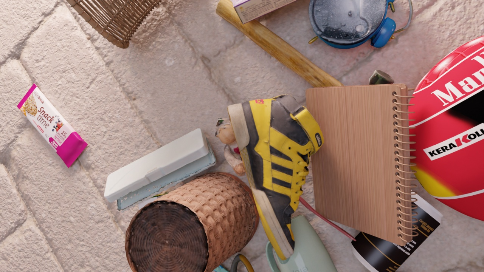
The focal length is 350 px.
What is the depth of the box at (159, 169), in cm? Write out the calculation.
Endpoints: (104, 197), (209, 144)
Actual size ~ 20.8 cm
Apparent size = sqrt((209 - 104)**2 + (197 - 144)**2) = 118 px
Depth = focal length * actual size / apparent size = 350 * 20.8 / 118 = 61.7 cm
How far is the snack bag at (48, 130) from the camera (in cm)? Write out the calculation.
Endpoints: (25, 94), (79, 156)
Actual size ~ 17.5 cm
Apparent size = sqrt((79 - 25)**2 + (156 - 94)**2) = 82 px
Depth = focal length * actual size / apparent size = 350 * 17.5 / 82 = 74.7 cm
